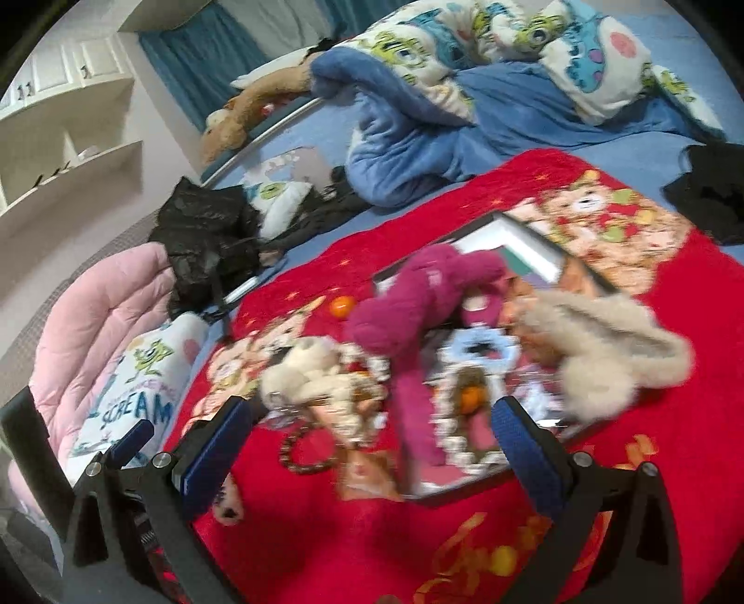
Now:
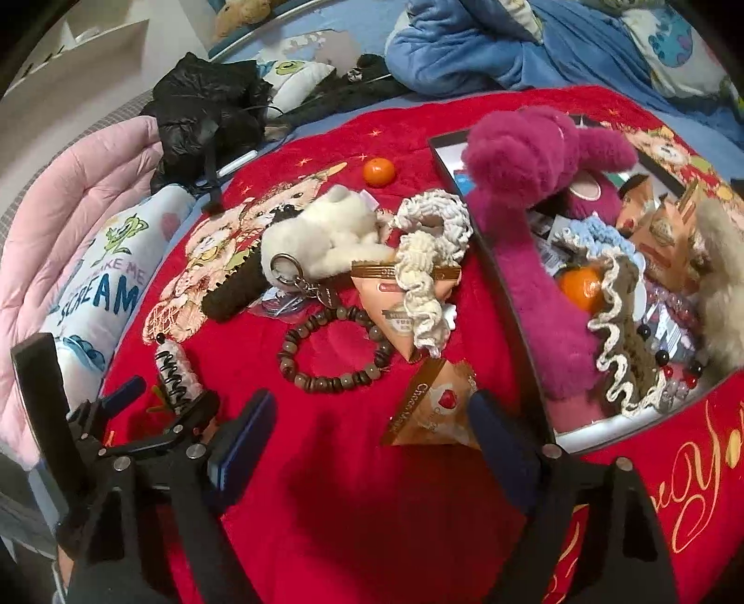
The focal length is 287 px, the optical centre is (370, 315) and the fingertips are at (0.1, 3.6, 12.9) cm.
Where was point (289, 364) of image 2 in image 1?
[286, 458]
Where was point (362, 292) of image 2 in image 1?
[319, 414]
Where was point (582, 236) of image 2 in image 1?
[455, 351]
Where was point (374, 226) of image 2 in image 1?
[336, 360]
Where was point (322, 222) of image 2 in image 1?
[297, 366]
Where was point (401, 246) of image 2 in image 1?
[334, 386]
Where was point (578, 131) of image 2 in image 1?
[452, 263]
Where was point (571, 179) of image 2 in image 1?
[458, 300]
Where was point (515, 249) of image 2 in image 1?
[406, 374]
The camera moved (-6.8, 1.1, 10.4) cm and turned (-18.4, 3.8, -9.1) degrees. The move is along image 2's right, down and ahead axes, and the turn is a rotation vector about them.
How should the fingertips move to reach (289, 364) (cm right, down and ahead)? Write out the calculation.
In image 1: (286, 458)
Lens distortion: too large to triangulate
Depth by eye ≈ 18.3 cm
Right of the camera ≈ -5.4 cm
Down from the camera ≈ 3.2 cm
From the fingertips = (right, down, depth) - fingertips = (-5.4, 3.2, 18.3) - (0.1, 3.6, 12.9) = (-5.5, -0.4, 5.4) cm
If I closed now, would that point be between the fingertips? no
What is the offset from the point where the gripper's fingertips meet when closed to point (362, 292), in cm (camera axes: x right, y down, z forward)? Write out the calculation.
In image 1: (319, 414)
Lens distortion: too large to triangulate
Depth by eye ≈ 15.8 cm
Right of the camera = (x - centre x) · depth / focal length = (362 - 370) · 15.8 / 287 = -0.4 cm
Down from the camera = (y - centre y) · depth / focal length = (292 - 315) · 15.8 / 287 = -1.3 cm
From the fingertips = (right, down, depth) - fingertips = (-0.4, -1.3, 15.8) - (0.1, 3.6, 12.9) = (-0.5, -4.9, 2.9) cm
If I closed now, would that point be between the fingertips? no
